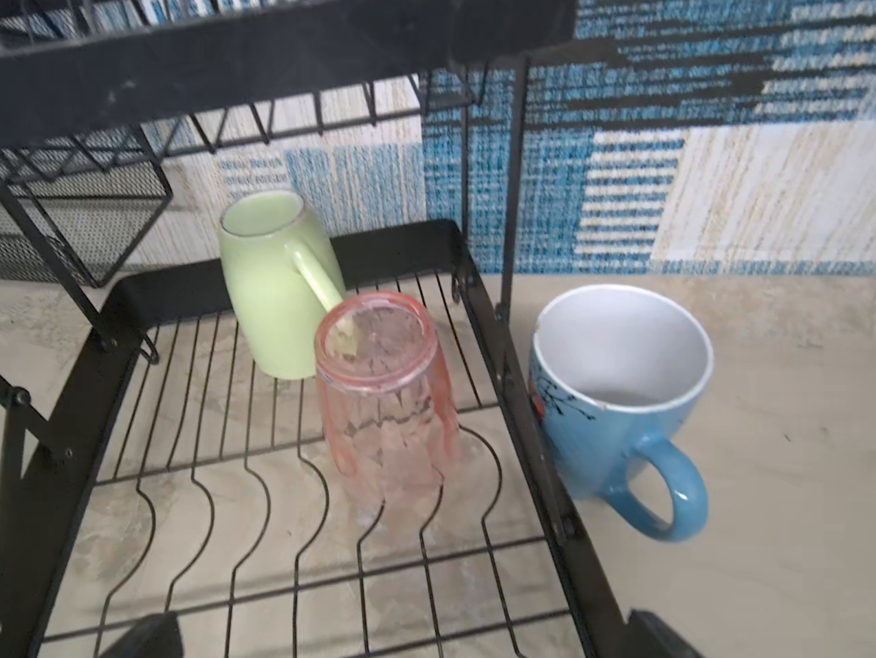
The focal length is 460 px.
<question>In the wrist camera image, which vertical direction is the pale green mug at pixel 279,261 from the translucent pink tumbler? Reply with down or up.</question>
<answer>up</answer>
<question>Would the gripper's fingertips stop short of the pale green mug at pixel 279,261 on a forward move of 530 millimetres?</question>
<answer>no</answer>
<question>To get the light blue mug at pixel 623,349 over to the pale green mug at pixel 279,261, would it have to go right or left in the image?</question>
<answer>left</answer>
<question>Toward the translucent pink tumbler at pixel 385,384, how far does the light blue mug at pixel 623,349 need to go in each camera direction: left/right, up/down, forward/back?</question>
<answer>134 millimetres to the left, 18 millimetres down, 41 millimetres back</answer>
